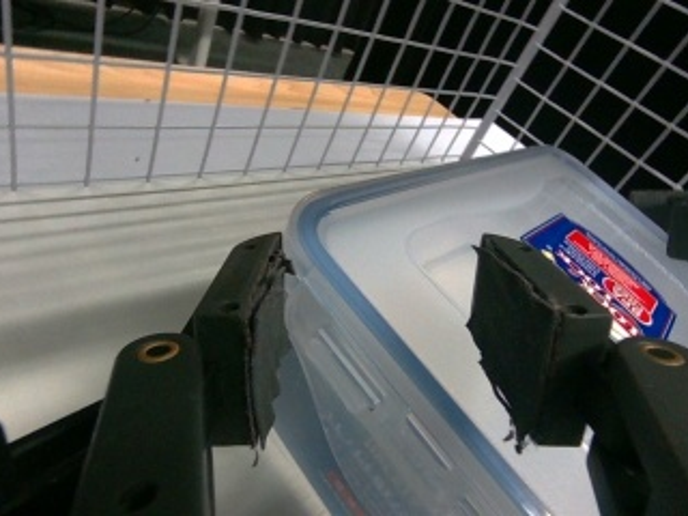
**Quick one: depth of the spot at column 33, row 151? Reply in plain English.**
The z-distance from the camera to the spot at column 33, row 151 is 200 millimetres.

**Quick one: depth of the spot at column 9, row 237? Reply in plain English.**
The z-distance from the camera to the spot at column 9, row 237 is 159 millimetres.

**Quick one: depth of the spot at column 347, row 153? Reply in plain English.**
The z-distance from the camera to the spot at column 347, row 153 is 321 millimetres.

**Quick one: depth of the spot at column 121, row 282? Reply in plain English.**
The z-distance from the camera to the spot at column 121, row 282 is 165 millimetres.

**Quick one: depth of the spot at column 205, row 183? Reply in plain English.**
The z-distance from the camera to the spot at column 205, row 183 is 227 millimetres.

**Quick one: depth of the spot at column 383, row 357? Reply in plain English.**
The z-distance from the camera to the spot at column 383, row 357 is 88 millimetres.

